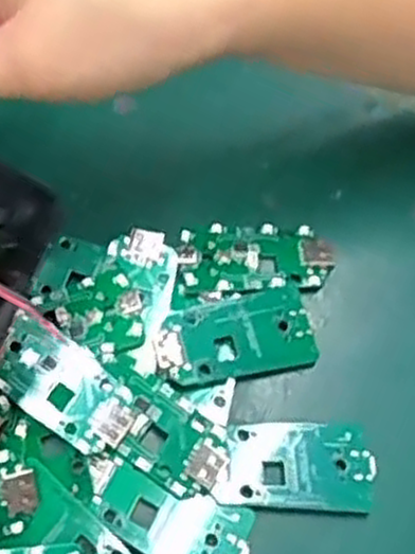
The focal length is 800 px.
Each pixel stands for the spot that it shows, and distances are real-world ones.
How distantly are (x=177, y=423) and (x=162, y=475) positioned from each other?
0.019 meters

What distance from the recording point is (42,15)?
21.9 centimetres

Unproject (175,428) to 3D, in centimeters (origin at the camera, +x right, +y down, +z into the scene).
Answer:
(-1.2, 5.6, 30.2)

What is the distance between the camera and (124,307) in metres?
0.314

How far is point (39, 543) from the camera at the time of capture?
280mm

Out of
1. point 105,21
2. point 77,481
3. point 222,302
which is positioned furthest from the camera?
point 222,302

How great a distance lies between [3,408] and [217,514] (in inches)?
3.35

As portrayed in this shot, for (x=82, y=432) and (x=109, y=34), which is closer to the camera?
(x=109, y=34)

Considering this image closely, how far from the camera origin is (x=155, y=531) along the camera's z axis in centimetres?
29.1

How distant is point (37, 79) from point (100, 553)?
16.3cm

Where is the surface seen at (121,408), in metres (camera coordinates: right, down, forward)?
(-0.032, 0.048, 0.300)

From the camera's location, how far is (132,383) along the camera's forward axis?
305mm

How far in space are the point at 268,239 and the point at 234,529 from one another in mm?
117

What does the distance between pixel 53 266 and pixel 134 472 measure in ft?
0.287

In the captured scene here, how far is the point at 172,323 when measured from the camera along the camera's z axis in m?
0.315

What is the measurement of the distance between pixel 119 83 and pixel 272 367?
13.5 cm

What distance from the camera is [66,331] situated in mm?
311

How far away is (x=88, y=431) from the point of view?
0.294 m

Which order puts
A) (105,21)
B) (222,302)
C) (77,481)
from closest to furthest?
(105,21), (77,481), (222,302)

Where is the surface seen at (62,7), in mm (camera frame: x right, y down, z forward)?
(-41, -76, 219)

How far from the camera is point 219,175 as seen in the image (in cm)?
35.7

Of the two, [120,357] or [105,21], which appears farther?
[120,357]

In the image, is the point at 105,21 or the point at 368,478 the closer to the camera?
the point at 105,21
